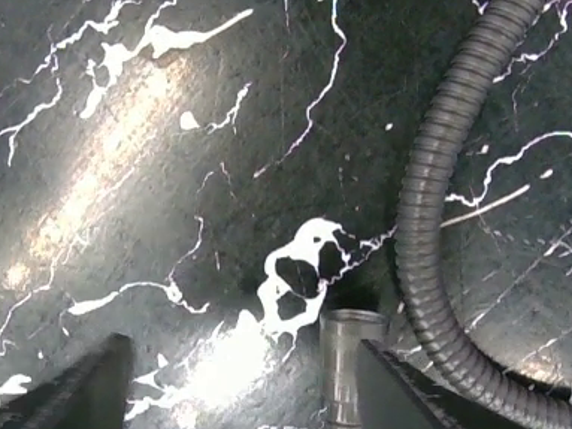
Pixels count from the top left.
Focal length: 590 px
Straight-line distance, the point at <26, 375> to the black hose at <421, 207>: 15.3 centimetres.
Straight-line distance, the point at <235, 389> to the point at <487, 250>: 9.6 centimetres.
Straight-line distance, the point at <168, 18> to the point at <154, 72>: 1.7 centimetres.
